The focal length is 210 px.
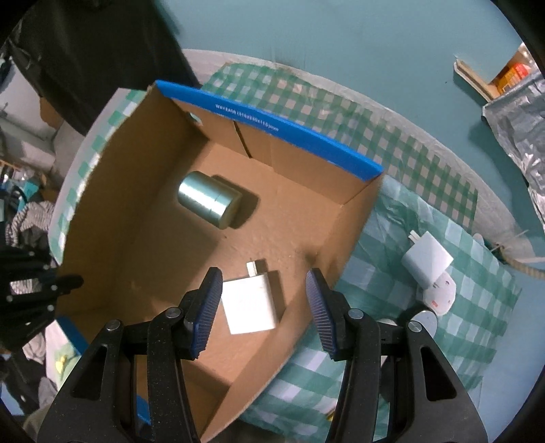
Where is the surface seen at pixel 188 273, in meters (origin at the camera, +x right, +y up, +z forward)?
(-0.091, -0.065, 0.239)

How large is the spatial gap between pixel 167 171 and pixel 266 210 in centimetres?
14.4

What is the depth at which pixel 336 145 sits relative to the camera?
12.8 centimetres

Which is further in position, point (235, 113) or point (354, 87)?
point (354, 87)

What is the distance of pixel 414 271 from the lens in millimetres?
188

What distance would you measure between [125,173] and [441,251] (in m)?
0.37

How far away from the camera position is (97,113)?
0.54 meters

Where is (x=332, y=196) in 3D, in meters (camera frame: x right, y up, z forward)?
(0.075, 0.027, 0.220)

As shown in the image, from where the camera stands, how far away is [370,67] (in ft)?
1.40

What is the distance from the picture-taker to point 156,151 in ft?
0.72

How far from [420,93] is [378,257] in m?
0.54

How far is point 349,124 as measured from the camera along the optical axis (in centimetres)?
57.5

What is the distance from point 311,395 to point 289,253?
19.6 centimetres

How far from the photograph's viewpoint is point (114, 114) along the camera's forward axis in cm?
30.3

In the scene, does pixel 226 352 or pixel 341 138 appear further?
pixel 341 138

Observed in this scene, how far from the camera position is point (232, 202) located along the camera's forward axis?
0.20m

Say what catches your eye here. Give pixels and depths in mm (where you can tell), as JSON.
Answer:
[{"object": "open cardboard box", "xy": [346, 235]}, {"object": "white plug charger", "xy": [249, 302], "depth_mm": 198}, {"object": "metallic green cylinder tin", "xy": [208, 198], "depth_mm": 205}, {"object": "white round adapter", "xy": [439, 293]}]

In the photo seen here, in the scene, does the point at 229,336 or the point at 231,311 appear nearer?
the point at 231,311
